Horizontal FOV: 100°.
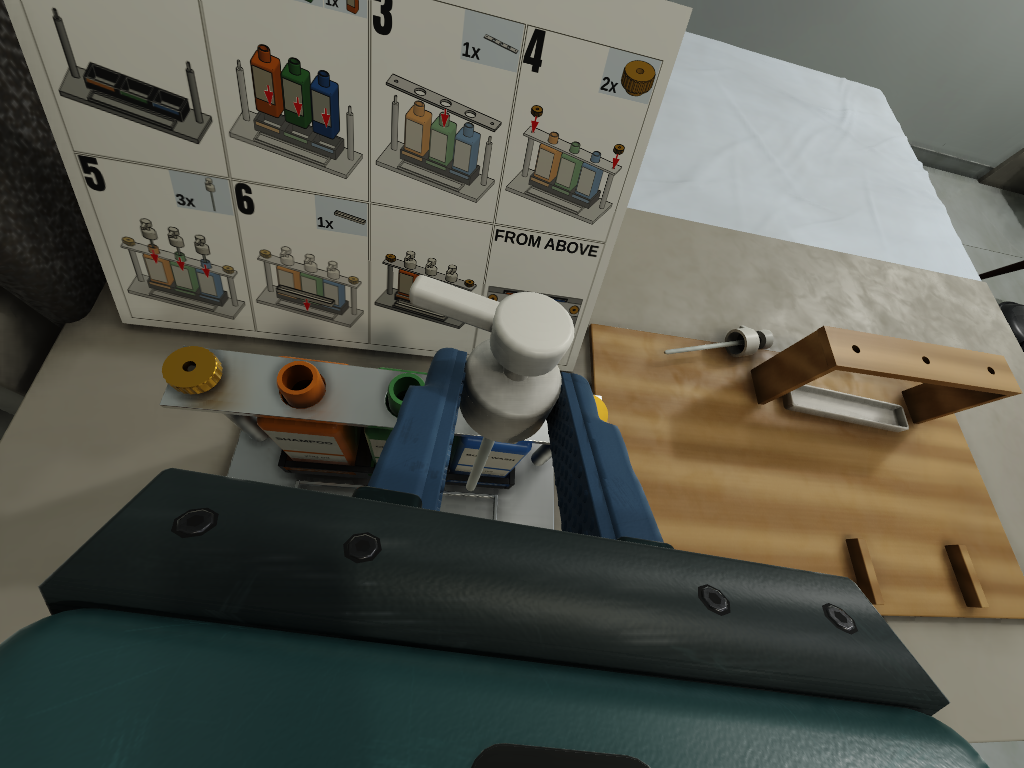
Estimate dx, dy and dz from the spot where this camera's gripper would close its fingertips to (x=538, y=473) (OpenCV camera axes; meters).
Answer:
(0.026, 0.083, 0.247)

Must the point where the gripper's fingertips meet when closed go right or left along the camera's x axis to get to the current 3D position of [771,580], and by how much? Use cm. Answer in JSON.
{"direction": "right", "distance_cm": 4.3}

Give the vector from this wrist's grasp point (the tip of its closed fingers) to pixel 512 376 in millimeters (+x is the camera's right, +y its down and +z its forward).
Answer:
(1, -3, -17)

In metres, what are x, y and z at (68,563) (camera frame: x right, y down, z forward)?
(-0.048, 0.019, 0.046)

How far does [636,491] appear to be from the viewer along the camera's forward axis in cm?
10.0

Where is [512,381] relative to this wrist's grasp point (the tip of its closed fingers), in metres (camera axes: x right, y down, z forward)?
(0.001, -0.001, -0.016)

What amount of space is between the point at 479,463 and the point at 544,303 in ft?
0.333

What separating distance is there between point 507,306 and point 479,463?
10.1 cm

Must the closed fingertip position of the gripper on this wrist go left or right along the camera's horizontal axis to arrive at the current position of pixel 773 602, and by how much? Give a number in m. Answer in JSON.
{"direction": "right", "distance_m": 0.041}

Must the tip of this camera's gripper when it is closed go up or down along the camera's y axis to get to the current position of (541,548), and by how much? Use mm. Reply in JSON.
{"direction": "down", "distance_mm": 24}

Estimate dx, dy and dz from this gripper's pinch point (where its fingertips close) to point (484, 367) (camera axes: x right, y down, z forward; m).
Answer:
(-0.008, -0.006, -0.015)

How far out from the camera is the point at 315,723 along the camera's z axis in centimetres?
3.9

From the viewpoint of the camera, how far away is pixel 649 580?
6.2 cm

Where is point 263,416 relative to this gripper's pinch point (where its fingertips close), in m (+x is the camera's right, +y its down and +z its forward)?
(-0.150, 0.019, 0.107)

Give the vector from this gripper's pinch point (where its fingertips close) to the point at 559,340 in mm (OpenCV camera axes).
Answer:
(14, -12, -36)

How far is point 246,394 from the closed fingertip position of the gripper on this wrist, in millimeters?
193

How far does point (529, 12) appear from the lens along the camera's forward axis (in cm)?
28.1

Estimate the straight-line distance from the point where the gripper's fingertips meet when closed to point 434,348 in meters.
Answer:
0.284

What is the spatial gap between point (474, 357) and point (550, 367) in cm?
3.0

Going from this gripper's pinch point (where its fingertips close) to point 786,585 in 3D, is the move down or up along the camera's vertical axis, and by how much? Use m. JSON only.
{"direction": "down", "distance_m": 0.032}
